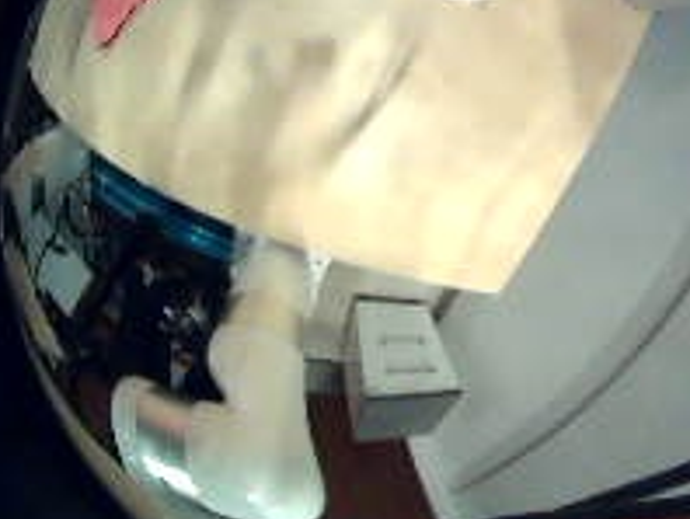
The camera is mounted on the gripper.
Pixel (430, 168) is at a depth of 0.281 meters.
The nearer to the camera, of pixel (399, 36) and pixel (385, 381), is pixel (399, 36).
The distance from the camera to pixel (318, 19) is 0.198 meters.
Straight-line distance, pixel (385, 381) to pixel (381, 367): 0.060 meters.
